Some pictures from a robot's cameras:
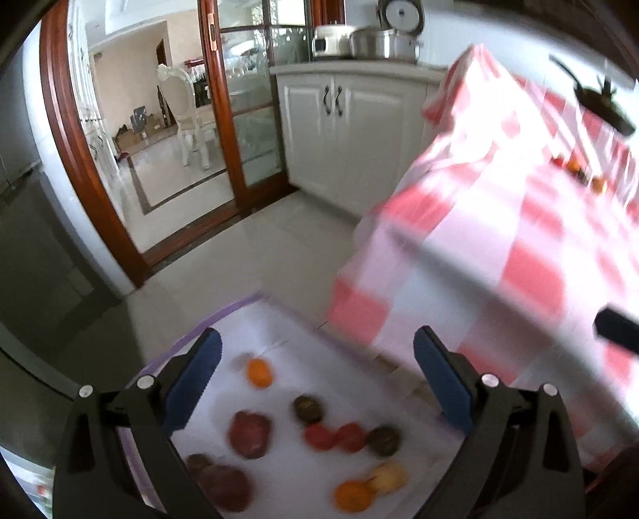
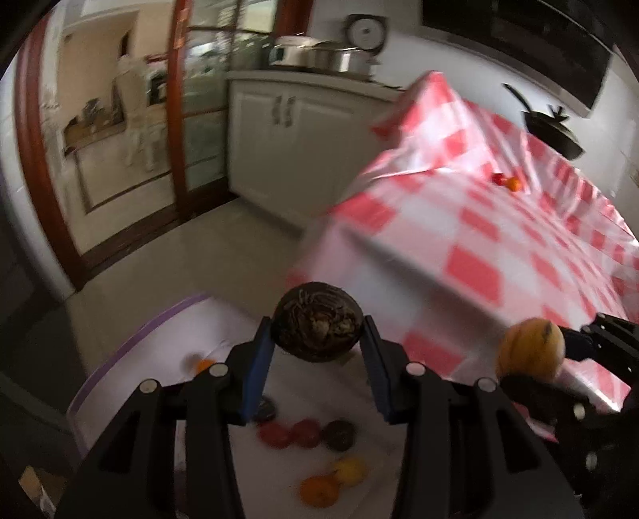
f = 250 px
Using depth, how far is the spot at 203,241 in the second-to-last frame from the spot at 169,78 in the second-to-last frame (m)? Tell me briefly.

Somewhere around 1.61 m.

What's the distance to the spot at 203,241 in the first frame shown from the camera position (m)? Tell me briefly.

Somewhere near 1.28 m.

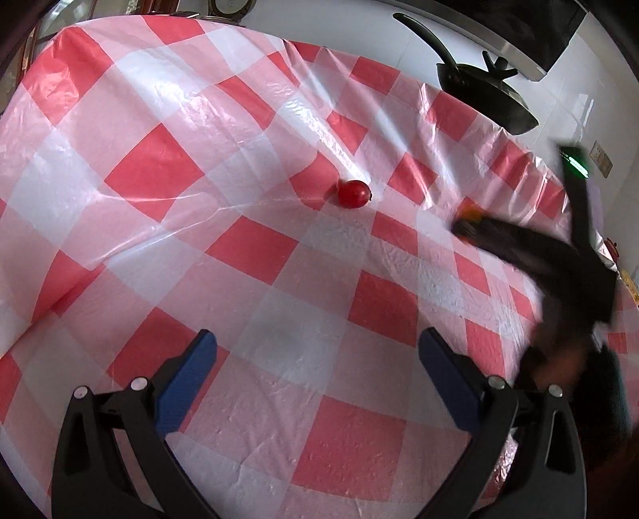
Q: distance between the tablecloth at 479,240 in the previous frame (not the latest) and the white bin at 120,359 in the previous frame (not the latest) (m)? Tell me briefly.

Around 0.40 m, point to point.

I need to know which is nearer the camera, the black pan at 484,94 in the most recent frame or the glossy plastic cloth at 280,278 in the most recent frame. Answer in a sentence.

The nearer one is the glossy plastic cloth.

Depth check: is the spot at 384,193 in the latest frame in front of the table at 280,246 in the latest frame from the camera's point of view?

no

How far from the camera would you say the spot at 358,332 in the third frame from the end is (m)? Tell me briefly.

0.17 m.

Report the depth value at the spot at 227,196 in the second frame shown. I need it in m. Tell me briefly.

Close to 1.48 m.

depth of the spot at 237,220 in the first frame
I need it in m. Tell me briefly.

1.39 m.

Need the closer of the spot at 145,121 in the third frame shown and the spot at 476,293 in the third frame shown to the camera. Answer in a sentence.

It's the spot at 145,121 in the third frame shown.

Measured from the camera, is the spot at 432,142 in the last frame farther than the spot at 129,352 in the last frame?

yes

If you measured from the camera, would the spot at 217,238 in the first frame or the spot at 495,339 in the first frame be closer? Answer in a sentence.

The spot at 495,339 in the first frame sits closer.

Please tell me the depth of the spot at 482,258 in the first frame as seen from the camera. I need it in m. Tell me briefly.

Roughly 0.13 m.

